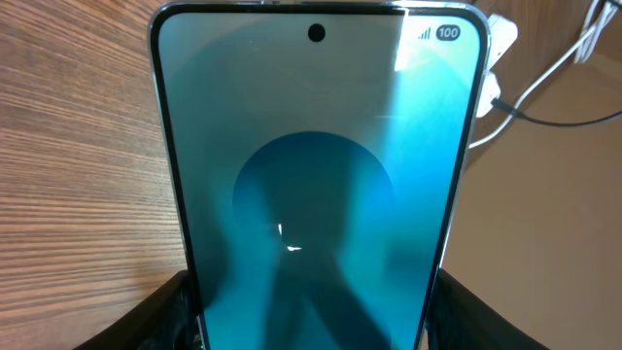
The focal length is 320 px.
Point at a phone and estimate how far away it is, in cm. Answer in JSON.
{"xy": [318, 92], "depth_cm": 6.8}
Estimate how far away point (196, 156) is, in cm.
7.4
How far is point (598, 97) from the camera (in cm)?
61.4
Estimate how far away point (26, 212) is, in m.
0.193
